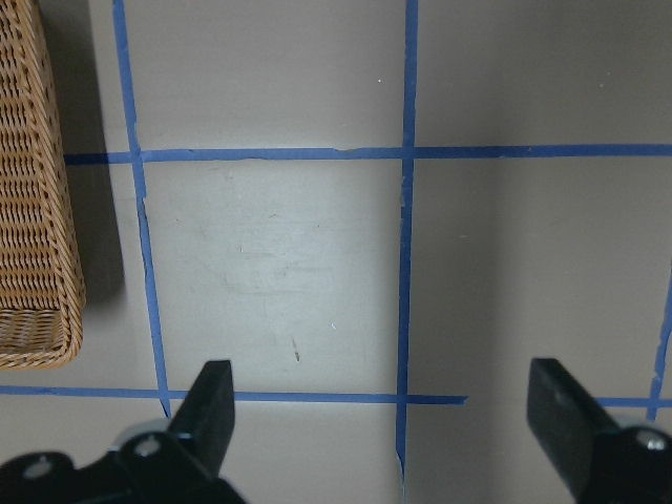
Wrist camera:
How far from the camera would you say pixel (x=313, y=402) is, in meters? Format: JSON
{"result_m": 0.484}
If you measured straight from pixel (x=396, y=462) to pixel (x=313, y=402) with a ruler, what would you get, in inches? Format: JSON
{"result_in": 4.2}
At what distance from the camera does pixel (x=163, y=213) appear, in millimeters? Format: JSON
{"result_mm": 441}
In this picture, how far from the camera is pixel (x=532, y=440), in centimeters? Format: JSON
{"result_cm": 48.2}
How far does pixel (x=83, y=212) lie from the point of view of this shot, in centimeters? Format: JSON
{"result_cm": 44.4}
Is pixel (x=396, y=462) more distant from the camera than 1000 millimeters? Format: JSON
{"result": false}
